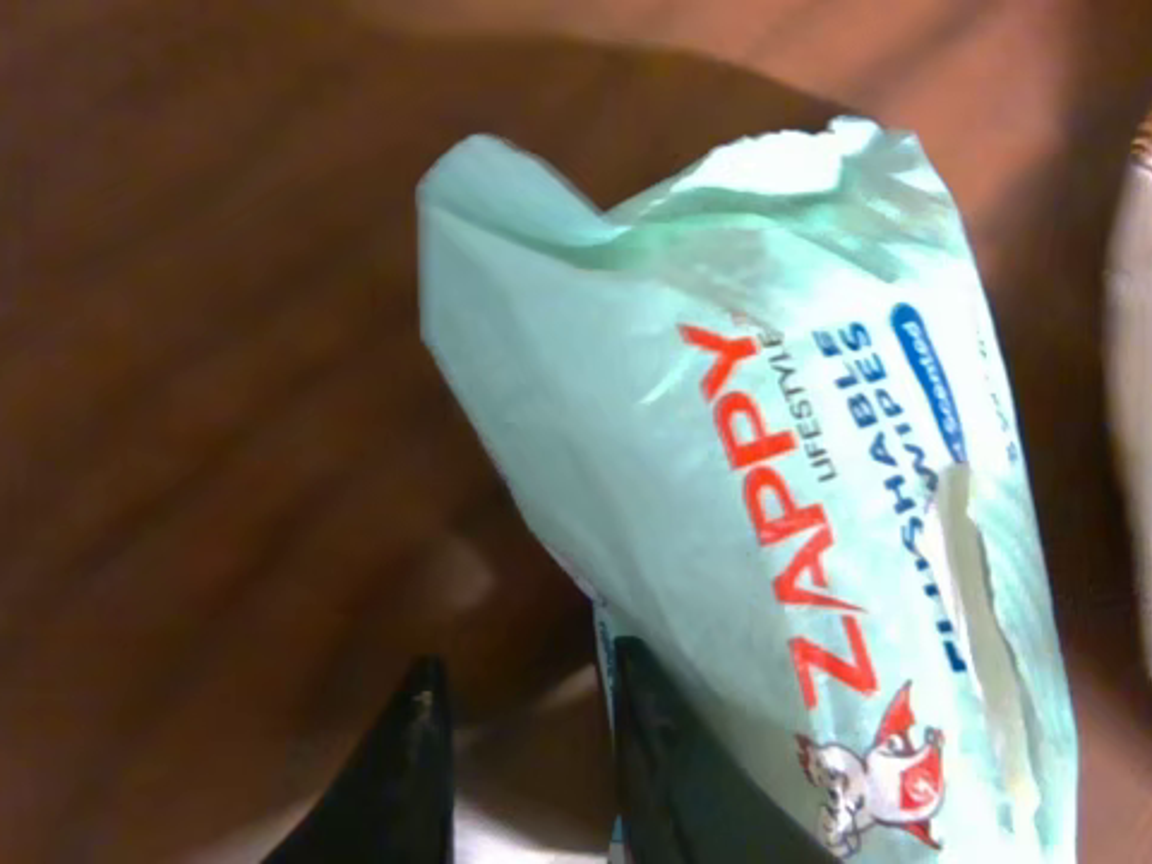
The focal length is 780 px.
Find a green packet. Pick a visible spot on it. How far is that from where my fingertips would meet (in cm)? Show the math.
Where the fingertips would meet: at (507, 714), depth ≈ 9.5 cm
Green packet: at (716, 349), depth ≈ 7.5 cm
Forward = object depth - fingertip depth = 7.5 - 9.5 = -2.0 cm
Right of the fingertips ≈ 2.0 cm
Down from the fingertips ≈ -4.3 cm
Straight-line distance = sqrt(forward^2 + right^2 + down^2) = sqrt((-2.0)^2 + 2.0^2 + (-4.3)^2) = 5.1 cm
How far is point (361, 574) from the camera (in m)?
0.096
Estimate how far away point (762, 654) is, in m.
0.075
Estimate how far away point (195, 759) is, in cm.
9.1
